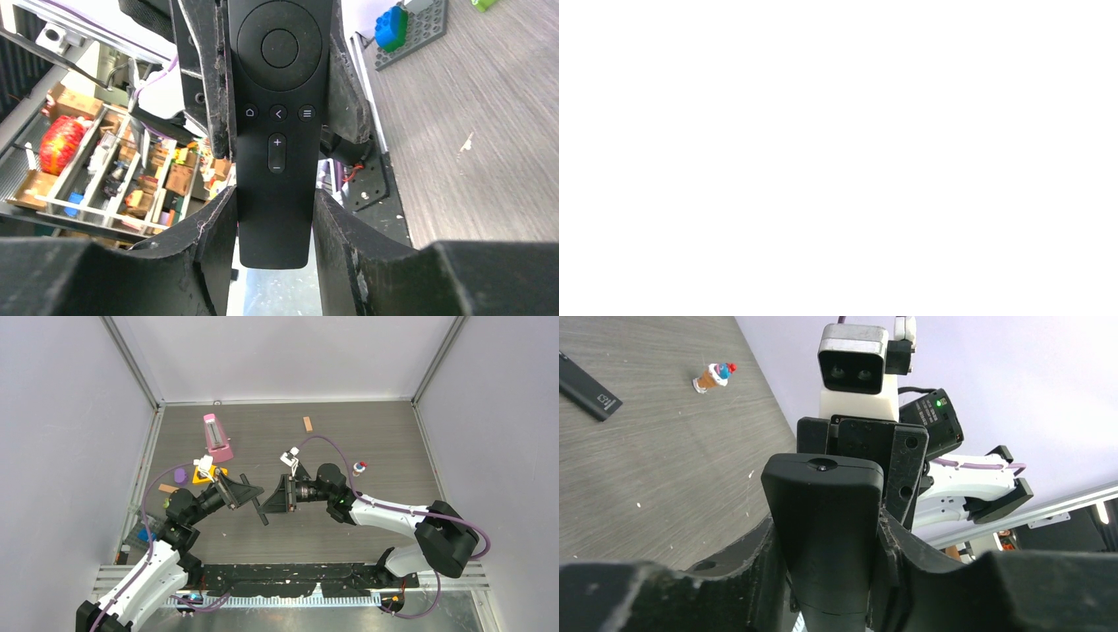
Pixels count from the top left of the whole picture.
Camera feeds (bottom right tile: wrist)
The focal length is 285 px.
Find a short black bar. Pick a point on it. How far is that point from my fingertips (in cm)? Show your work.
Where the fingertips would meet: pixel (832, 509), depth ≈ 14.9 cm
Short black bar: pixel (586, 386), depth ≈ 30.8 cm
Forward = object depth - fingertip depth = 30.8 - 14.9 = 15.9 cm
Right of the fingertips ≈ -27.2 cm
Down from the fingertips ≈ -11.5 cm
Distance = √(forward² + right² + down²) = √(15.9² + (-27.2)² + (-11.5)²) = 33.5 cm
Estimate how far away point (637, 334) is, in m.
0.419
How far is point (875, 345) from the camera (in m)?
0.167
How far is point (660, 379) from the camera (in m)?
0.427
